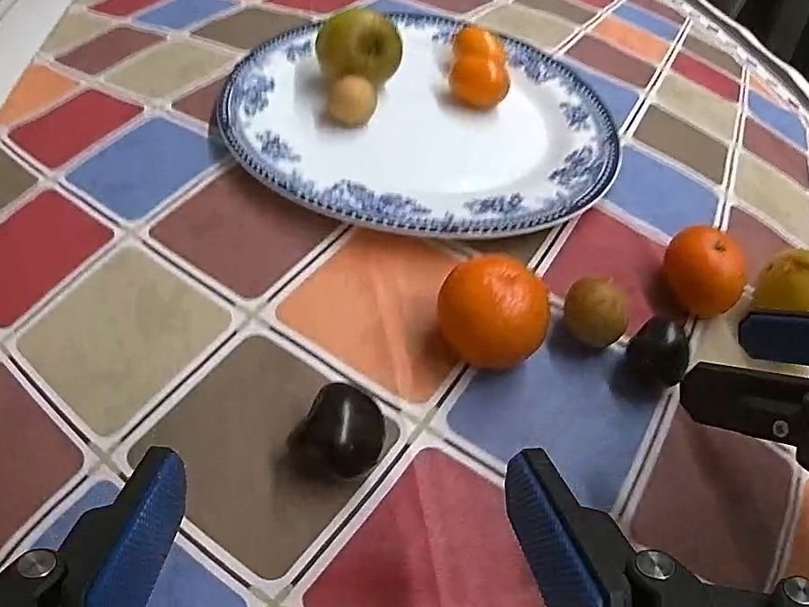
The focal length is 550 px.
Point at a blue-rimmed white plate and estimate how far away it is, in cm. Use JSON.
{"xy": [432, 165], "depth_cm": 25.6}
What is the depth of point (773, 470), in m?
0.166
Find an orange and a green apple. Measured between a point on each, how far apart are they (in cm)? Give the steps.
Orange: at (492, 306), depth ≈ 17.3 cm
Green apple: at (359, 41), depth ≈ 26.6 cm
Offset in the image plane ≈ 14.8 cm
Depth offset = 26.6 - 17.3 = 9.3 cm
Distance = √(offset in the image plane² + depth offset²) = √(14.8² + 9.3²) = 17.5 cm
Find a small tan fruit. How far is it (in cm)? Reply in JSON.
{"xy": [596, 310], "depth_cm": 18.5}
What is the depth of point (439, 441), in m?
0.177
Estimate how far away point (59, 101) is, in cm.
30.2
